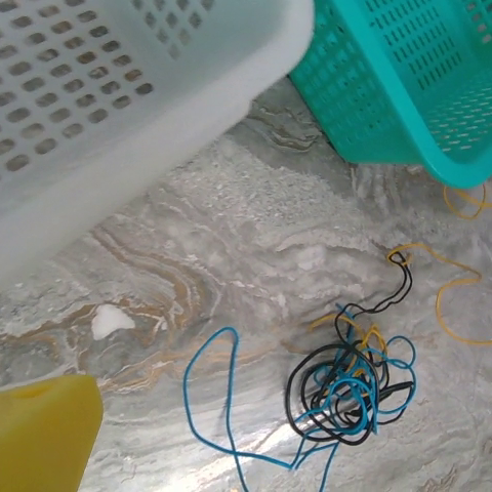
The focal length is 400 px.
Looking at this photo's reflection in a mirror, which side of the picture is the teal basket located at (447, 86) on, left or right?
Left.
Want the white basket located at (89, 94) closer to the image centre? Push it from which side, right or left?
Left.
